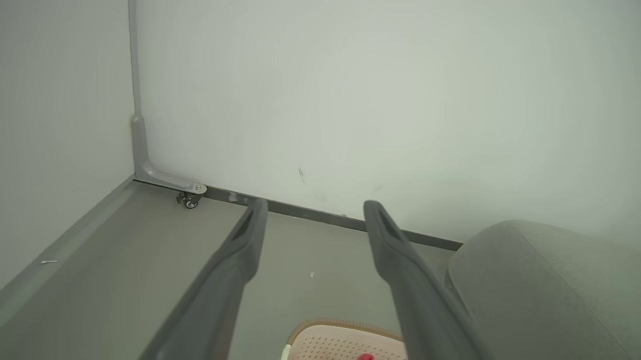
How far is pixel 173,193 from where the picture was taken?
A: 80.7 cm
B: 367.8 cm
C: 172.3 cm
A: 80.7 cm
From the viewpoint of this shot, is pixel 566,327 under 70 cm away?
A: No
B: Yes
B: Yes
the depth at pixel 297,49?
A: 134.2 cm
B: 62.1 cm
B: 62.1 cm
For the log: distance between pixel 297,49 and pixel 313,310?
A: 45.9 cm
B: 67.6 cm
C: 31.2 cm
B: 67.6 cm
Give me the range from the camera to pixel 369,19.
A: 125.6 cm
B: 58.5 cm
B: 58.5 cm
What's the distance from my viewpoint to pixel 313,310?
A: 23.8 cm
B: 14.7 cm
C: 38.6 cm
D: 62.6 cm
D: 62.6 cm
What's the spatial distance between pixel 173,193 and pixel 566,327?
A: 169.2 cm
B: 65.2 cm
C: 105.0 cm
C: 105.0 cm
